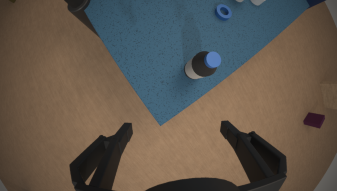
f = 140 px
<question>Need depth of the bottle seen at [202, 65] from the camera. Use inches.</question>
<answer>Roughly 10.4 in.</answer>
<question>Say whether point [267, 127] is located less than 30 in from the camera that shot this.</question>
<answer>No.</answer>
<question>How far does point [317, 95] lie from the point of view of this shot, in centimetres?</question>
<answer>Roughly 129.8 cm.</answer>
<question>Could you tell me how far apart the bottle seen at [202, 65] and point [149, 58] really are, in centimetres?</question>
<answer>Roughly 17.4 cm.</answer>
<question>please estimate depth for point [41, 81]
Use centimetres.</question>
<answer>Roughly 100.6 cm.</answer>
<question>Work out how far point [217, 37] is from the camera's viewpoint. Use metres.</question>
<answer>Roughly 0.394 m.</answer>
